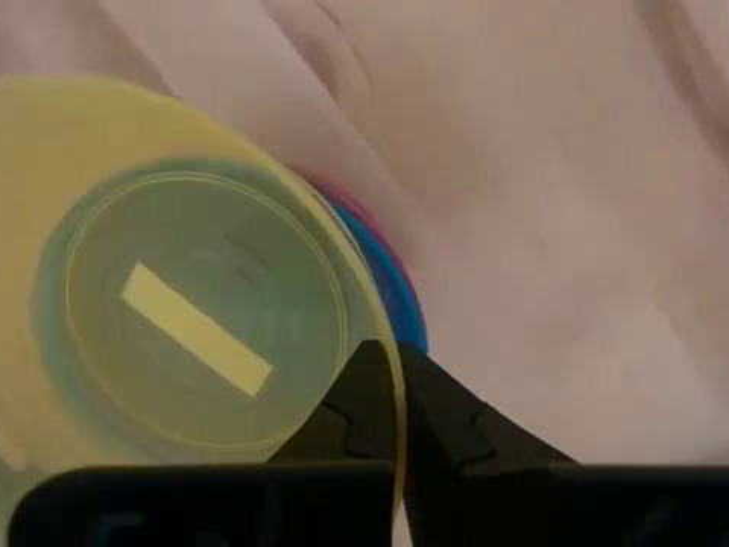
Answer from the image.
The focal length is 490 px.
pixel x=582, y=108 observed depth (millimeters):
154
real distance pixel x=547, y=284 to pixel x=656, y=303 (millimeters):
39
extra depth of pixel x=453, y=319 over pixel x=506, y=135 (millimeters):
26
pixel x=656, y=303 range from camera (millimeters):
176
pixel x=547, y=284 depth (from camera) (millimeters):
177
